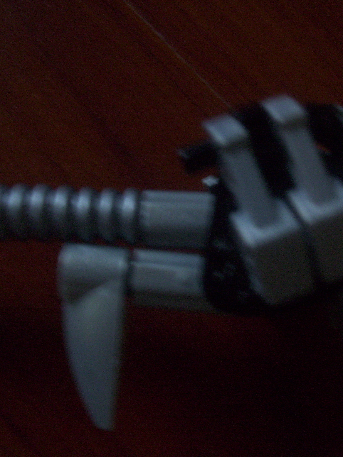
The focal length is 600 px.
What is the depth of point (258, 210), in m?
0.07
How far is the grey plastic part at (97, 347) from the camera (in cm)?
7.4
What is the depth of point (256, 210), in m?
0.07
